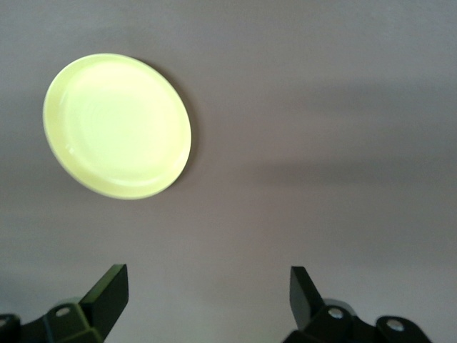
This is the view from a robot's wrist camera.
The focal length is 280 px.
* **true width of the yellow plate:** 18.8 cm
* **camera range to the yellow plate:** 35.8 cm
